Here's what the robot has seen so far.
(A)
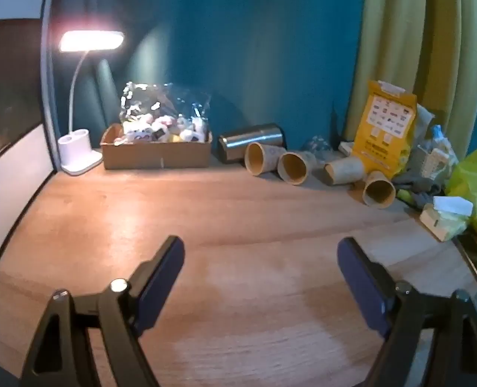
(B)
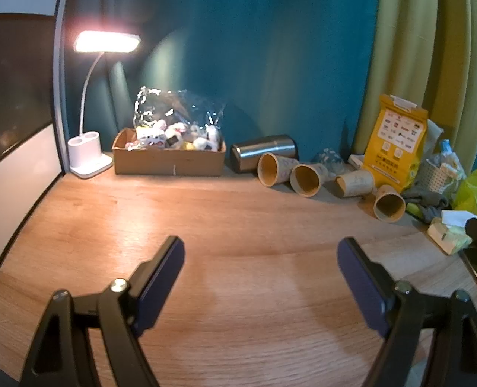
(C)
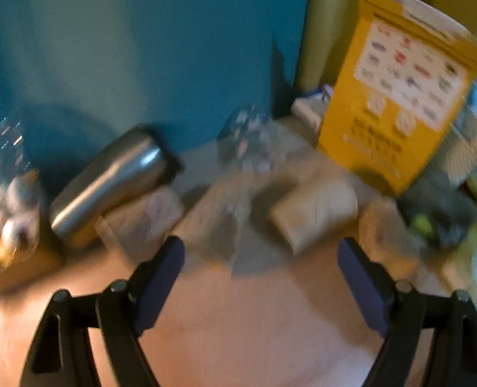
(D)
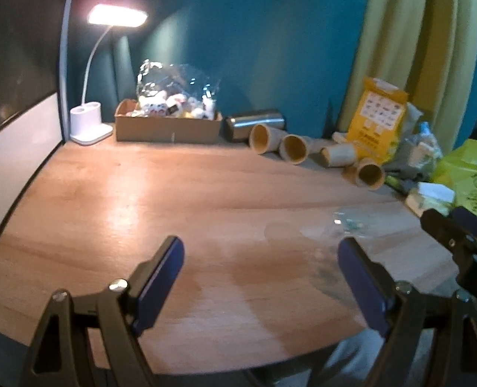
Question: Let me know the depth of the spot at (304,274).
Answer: 286 mm

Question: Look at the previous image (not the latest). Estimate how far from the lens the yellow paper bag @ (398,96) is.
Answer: 190 mm

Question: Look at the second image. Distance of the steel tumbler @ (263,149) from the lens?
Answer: 525 mm

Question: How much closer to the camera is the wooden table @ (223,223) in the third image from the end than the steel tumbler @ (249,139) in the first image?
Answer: 135 mm

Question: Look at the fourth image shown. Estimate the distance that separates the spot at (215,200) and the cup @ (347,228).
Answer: 221 mm

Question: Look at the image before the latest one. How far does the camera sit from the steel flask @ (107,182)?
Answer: 215 mm

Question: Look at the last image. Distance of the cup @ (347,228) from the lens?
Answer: 228 mm

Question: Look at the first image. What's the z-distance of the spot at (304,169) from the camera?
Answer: 478 mm

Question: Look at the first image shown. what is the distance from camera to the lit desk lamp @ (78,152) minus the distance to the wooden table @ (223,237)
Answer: 95 mm

